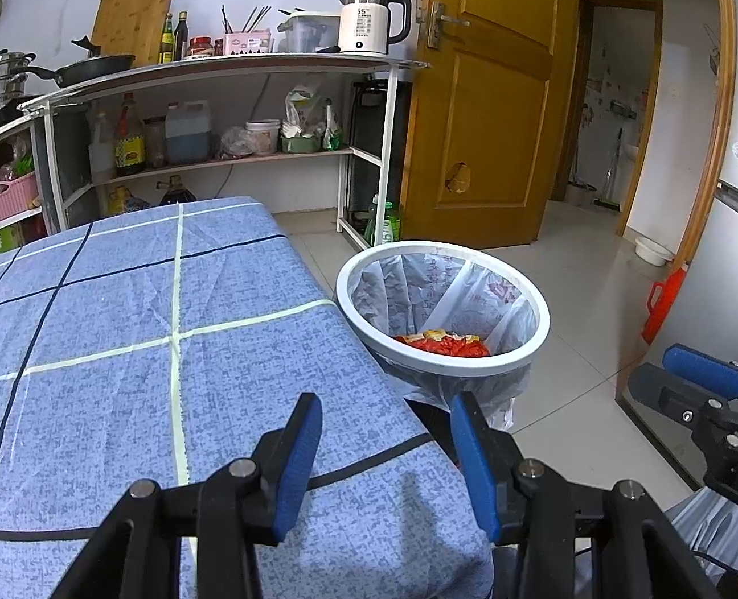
### is the spot at pixel (567, 305) closer than 200 centimeters to the camera
(Y/N)
Y

### What's the z-distance of the spot at pixel (569, 79) from the camera?
Approximately 116.3 centimeters

### what is distance of the spot at pixel (540, 248) to the camera
Approximately 158.1 centimeters

### does the spot at pixel (620, 233) sit closer to the lens than the spot at pixel (648, 479) does
(Y/N)
N

### What's the camera depth reading for the spot at pixel (236, 362)?
Approximately 23.7 centimeters

### I'm checking: the spot at pixel (222, 116) further than 70 centimeters from the camera? (Y/N)
Y

### Give an estimate of the distance between the spot at pixel (567, 305) and the spot at pixel (540, 248).
Approximately 53.8 centimeters

